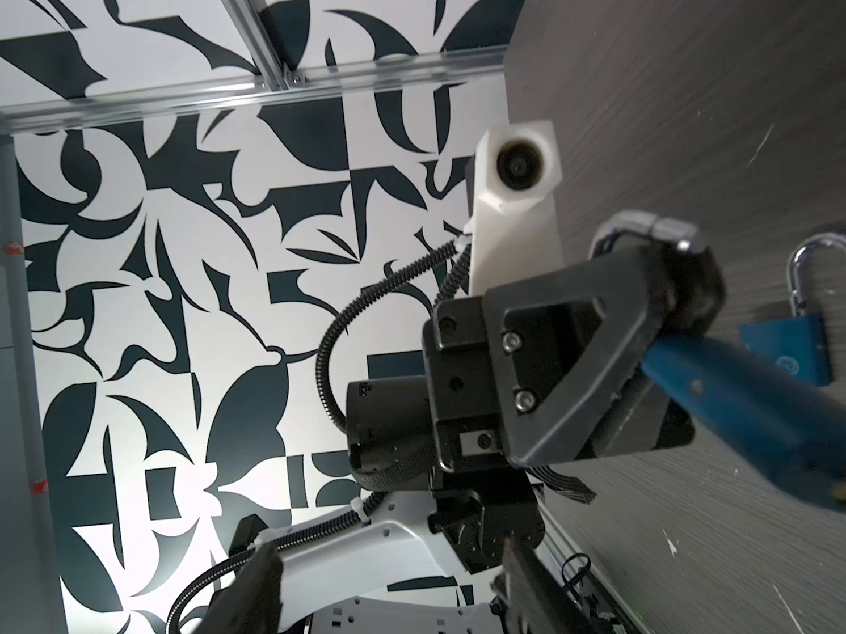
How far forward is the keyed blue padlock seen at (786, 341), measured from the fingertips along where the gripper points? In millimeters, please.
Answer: About 116 mm, forward only.
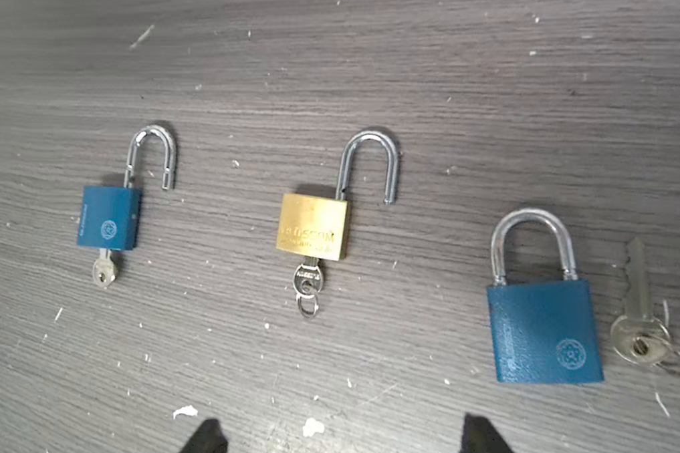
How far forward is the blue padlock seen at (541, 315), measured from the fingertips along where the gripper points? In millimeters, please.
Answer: About 69 mm, forward only.
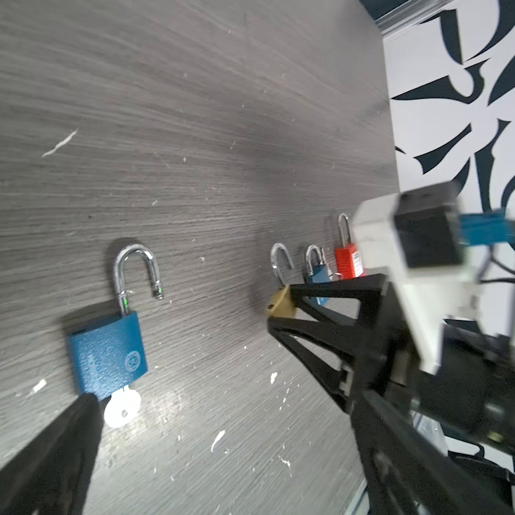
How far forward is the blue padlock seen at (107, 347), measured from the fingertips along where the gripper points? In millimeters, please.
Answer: About 52 mm, forward only.
